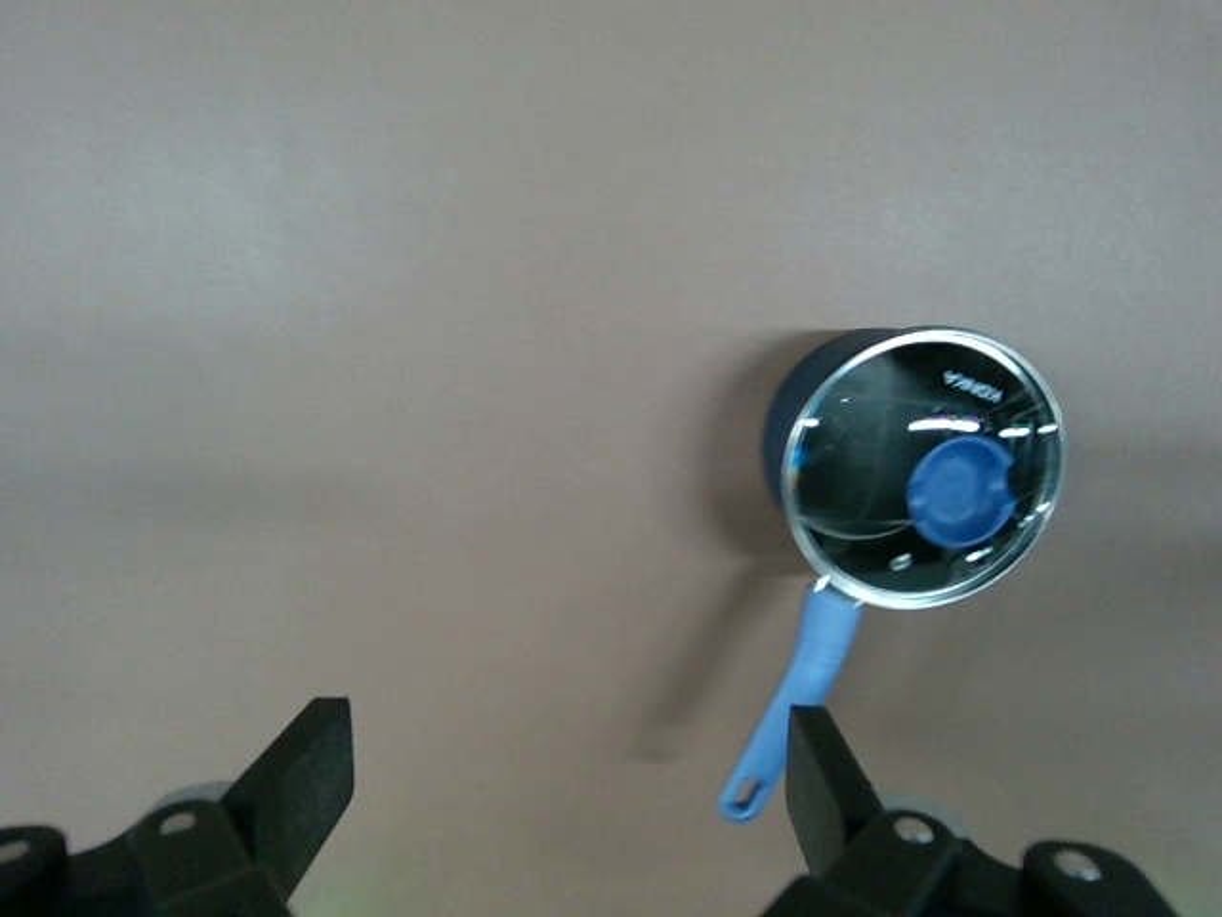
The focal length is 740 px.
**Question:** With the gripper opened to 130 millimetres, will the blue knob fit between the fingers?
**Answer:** Yep

